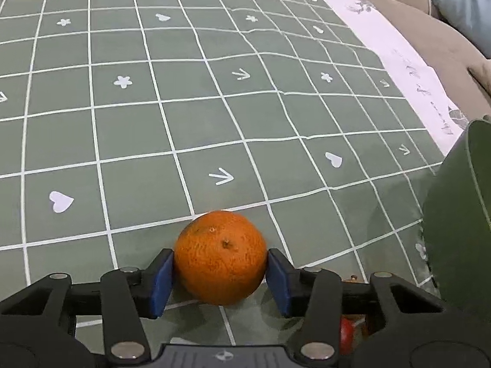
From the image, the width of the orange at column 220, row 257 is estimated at 4.2 cm.
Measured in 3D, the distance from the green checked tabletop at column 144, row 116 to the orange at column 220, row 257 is 12.5 cm.
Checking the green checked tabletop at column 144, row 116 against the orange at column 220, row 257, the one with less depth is the orange.
